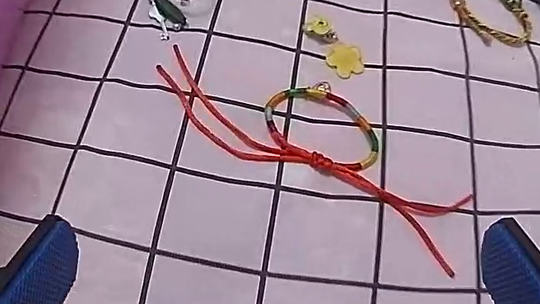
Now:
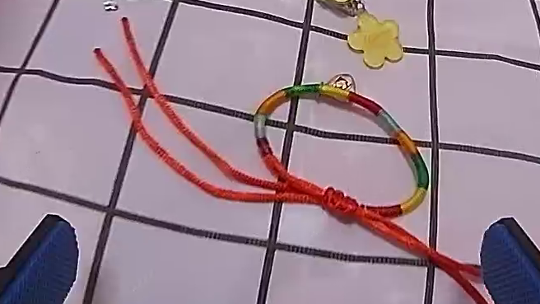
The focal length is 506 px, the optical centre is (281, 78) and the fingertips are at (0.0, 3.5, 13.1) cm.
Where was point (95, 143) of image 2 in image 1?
[161, 126]
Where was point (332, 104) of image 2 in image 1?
[315, 101]
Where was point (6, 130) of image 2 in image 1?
[96, 118]
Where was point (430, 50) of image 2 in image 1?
[383, 66]
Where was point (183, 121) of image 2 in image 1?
[218, 111]
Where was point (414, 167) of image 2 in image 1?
[369, 140]
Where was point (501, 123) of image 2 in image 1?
[433, 113]
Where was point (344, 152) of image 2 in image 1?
[322, 130]
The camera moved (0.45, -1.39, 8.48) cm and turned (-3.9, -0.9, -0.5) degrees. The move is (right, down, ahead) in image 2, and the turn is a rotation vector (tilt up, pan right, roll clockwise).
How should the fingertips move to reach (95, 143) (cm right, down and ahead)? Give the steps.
Match in image 1: (161, 126)
Lens distortion: too large to triangulate
Depth by eye ≈ 14.7 cm
Right of the camera ≈ -5.7 cm
Down from the camera ≈ 2.0 cm
Offset = (right, down, depth) - fingertips = (-5.7, 2.0, 14.7) - (0.0, 3.5, 13.1) = (-5.7, -1.5, 1.6) cm
Between the fingers? no
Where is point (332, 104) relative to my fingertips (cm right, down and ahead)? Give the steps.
Match in image 1: (315, 101)
Lens distortion: small
With the camera's turn undone = (315, 101) rotated by (3.9, 0.9, 0.5) degrees = (323, 67)
Parallax in y = 67 - 104 = -37 px
Pixels from centre = 67 - 78 = -11 px
Depth = (focal length * move down - pixels from centre * move ahead) / parallax = (506 * (-1.39) - (-11) * 8.48) / (-37) = (-703.34 - (-93.28)) / (-37) = -610.06 / (-37) = 16.5 cm
Right of the camera = (x - centre x) * depth / focal length = (332 - 281) * 16.5 / 506 = 1.7 cm
Down from the camera = (y - centre y) * depth / focal length = (104 - 78) * 16.5 / 506 = 0.8 cm
Offset = (right, down, depth) - fingertips = (1.7, 0.8, 16.5) - (0.0, 3.5, 13.1) = (1.7, -2.7, 3.4) cm
Between the fingers? no
